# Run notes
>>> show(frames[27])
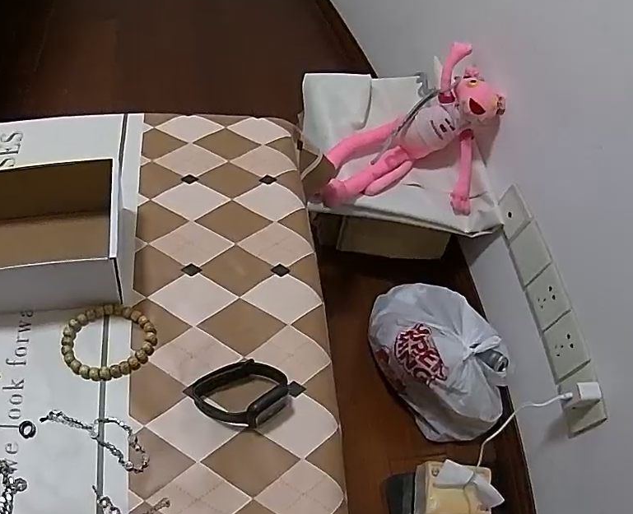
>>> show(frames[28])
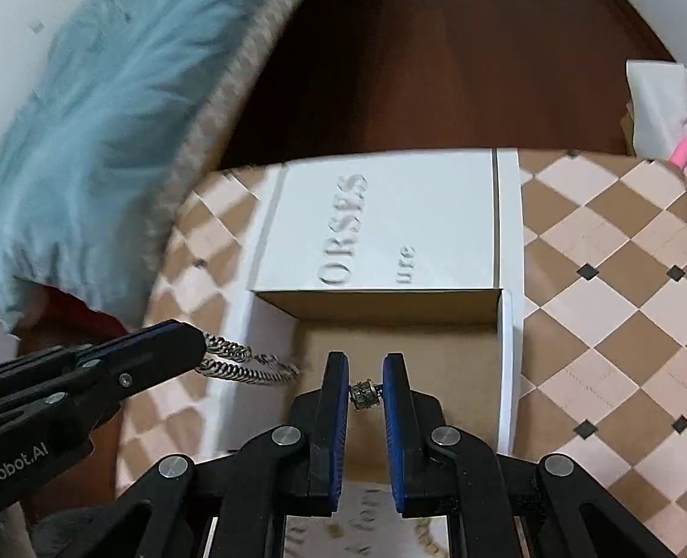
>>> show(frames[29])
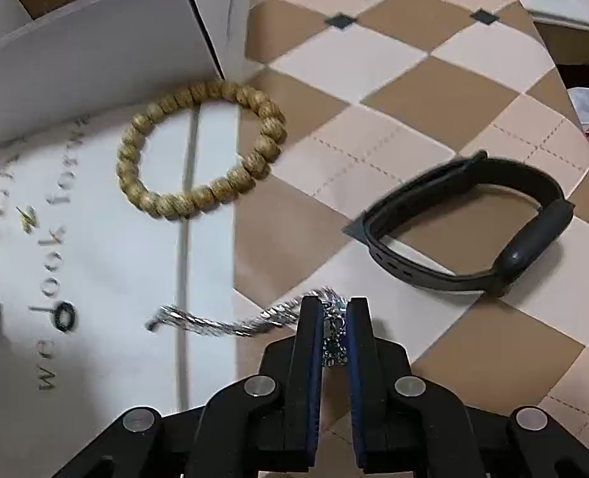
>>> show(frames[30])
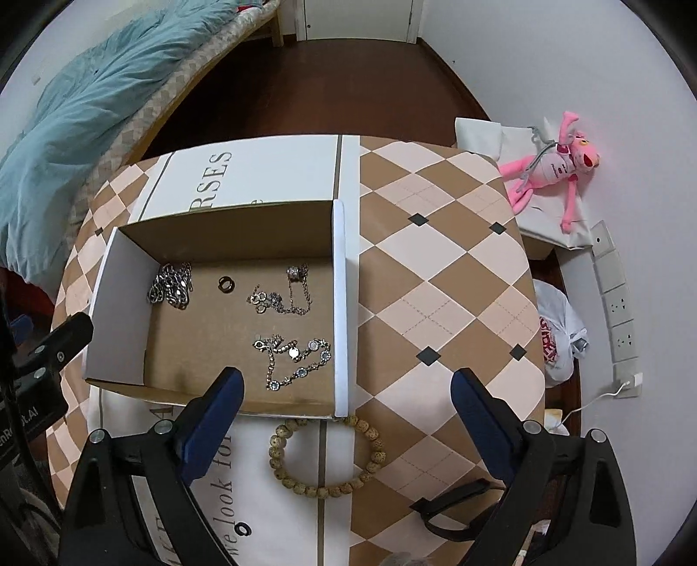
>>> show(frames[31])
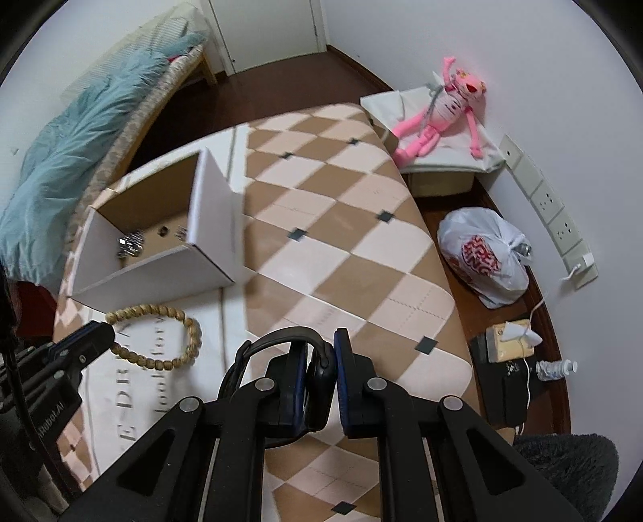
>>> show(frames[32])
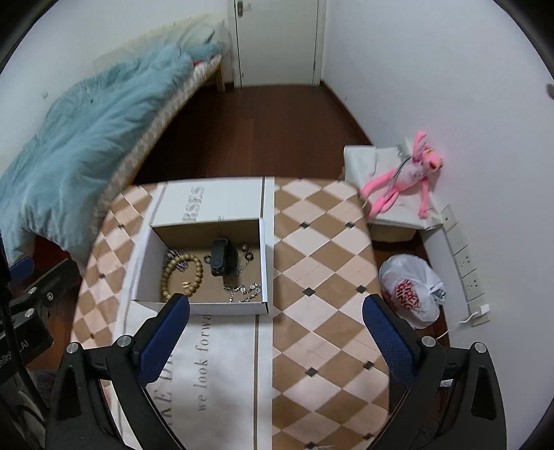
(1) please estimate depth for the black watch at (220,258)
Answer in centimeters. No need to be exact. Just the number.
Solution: 28
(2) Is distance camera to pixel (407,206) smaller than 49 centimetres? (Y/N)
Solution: N.
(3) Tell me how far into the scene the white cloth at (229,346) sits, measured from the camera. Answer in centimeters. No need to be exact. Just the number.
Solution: 27
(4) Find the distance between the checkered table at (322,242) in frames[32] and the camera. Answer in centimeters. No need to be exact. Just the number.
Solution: 35
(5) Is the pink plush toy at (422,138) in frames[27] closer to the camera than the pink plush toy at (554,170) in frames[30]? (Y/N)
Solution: N.
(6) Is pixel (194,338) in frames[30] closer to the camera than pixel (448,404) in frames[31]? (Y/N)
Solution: N.
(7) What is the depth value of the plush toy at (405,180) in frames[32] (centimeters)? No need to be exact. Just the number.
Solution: 69
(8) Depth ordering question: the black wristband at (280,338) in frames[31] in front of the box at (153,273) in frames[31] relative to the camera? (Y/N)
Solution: Y.
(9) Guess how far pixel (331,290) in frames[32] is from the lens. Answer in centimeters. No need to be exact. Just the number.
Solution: 31
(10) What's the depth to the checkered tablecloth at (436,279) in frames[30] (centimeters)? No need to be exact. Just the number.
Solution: 21
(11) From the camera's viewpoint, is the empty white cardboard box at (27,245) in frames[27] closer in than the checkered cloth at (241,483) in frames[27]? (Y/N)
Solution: N.
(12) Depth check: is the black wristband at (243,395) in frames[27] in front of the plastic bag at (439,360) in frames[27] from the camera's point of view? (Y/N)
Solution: Y.
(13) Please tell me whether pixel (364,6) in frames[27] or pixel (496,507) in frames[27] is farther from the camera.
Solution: pixel (364,6) in frames[27]
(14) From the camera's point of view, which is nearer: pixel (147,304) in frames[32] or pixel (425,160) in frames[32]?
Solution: pixel (147,304) in frames[32]
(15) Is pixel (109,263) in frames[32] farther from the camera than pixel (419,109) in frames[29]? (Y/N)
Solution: Y.
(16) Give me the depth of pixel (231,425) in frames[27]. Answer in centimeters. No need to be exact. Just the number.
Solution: 38
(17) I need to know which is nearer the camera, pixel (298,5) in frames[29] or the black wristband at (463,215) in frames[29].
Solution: black wristband at (463,215) in frames[29]
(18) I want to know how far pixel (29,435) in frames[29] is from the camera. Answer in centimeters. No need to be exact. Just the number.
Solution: 14
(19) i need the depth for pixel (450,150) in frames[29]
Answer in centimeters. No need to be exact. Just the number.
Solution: 16
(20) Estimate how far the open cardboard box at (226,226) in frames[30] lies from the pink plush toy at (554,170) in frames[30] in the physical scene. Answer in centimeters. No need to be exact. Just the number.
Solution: 74
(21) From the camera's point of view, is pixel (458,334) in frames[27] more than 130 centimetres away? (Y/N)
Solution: N.
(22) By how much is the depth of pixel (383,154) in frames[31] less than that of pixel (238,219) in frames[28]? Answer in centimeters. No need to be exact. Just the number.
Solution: 14
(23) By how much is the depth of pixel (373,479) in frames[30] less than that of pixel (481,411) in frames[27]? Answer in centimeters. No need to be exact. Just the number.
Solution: 66
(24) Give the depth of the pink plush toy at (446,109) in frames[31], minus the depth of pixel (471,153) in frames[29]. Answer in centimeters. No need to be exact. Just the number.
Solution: 38
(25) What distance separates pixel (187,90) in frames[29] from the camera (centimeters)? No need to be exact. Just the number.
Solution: 18
